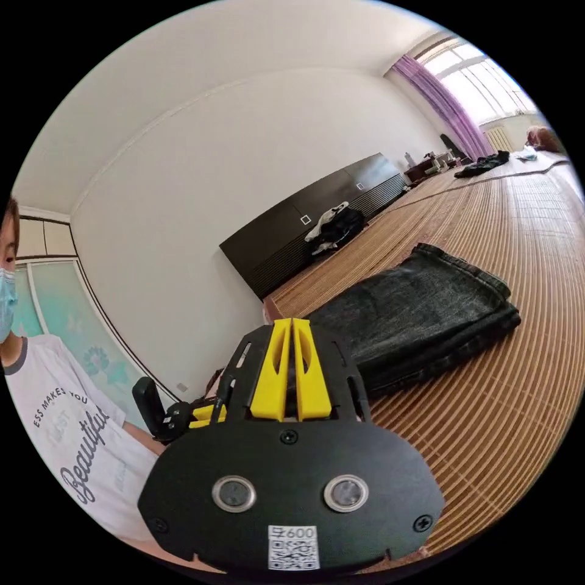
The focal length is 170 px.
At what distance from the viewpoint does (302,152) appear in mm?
1524

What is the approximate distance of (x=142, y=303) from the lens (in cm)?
156.1

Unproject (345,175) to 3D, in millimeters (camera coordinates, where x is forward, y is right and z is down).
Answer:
(1625, 605, -1423)

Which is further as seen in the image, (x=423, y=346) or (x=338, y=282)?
(x=338, y=282)

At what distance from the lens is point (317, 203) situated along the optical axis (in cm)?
161.1

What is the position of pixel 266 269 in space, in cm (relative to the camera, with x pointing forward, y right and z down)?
(162.6, -25.8, -28.8)

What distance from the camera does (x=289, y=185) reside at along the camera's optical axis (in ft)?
5.201

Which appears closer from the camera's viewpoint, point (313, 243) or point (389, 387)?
point (389, 387)

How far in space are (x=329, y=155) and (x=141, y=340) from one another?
323.4 cm

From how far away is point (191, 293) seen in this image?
163.9 cm

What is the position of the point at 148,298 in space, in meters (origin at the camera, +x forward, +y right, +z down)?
(1.569, -1.672, 0.000)

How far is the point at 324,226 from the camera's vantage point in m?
1.207

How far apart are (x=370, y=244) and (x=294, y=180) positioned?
1.275m

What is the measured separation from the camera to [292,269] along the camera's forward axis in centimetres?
165.2

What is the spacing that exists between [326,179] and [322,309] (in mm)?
1784

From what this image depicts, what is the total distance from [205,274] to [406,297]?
5.784ft

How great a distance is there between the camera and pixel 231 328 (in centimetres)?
177.2

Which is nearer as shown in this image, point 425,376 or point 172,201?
point 425,376

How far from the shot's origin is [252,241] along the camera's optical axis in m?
1.591

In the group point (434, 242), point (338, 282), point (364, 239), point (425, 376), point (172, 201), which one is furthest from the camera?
point (172, 201)

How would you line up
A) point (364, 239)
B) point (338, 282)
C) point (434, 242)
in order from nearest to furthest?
point (434, 242) → point (338, 282) → point (364, 239)

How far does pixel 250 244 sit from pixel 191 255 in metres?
0.648

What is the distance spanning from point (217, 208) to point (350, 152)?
68.15 inches
